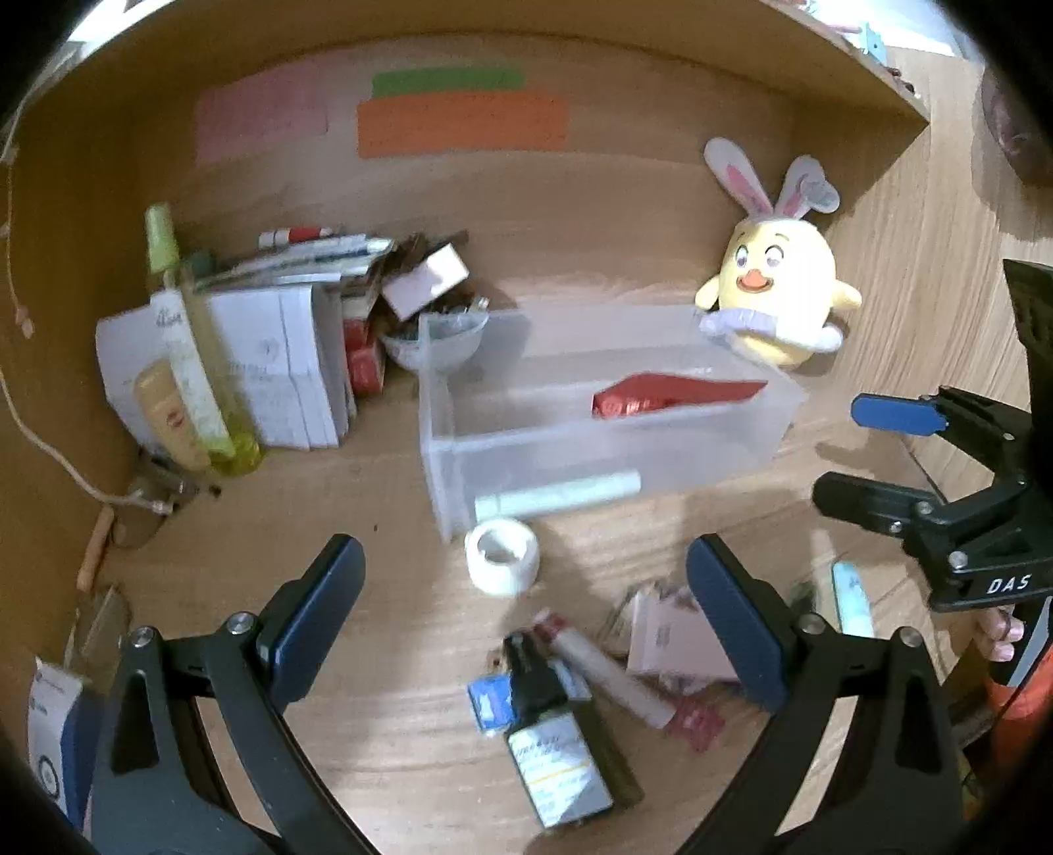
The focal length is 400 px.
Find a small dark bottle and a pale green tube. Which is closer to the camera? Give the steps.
Small dark bottle: at (560, 737), depth ≈ 11.3 cm
Pale green tube: at (560, 497), depth ≈ 23.9 cm
Compare the depths: 11.3 < 23.9
Answer: small dark bottle
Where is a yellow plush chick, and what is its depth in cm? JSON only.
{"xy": [777, 296], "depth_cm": 34.6}
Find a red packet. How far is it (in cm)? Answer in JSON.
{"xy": [665, 395], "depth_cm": 30.7}
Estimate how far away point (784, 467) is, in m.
0.284
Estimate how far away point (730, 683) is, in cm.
15.6
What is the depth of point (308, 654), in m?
0.067
